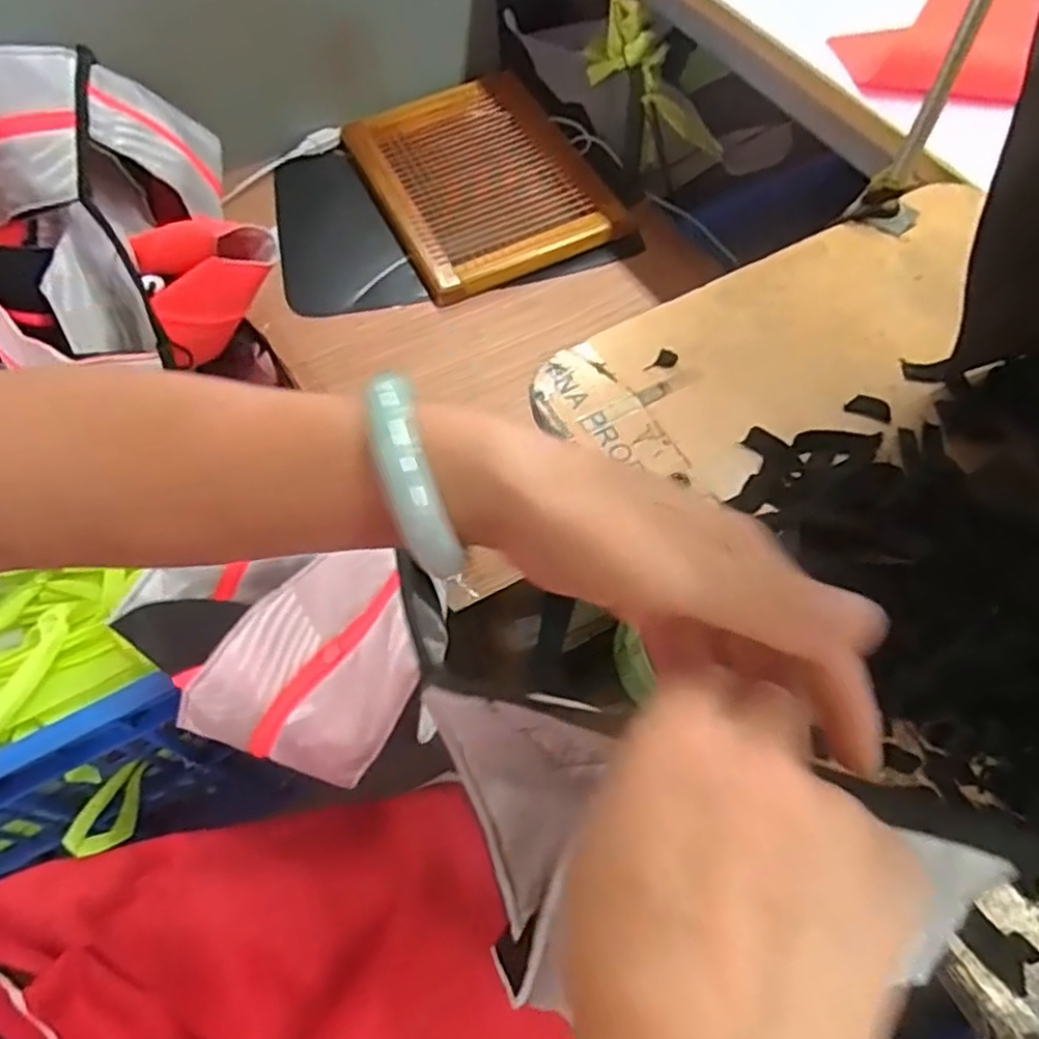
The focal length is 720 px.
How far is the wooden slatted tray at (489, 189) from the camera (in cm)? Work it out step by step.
Endpoints: (343, 132), (635, 235)
Physical size ~ 36.5 cm
Size in pixels = sqrt((635 - 343)**2 + (235 - 132)**2) = 310 px
Depth = focal length * physical size / size in pixels = 720 * 36.5 / 310 = 84.8 cm
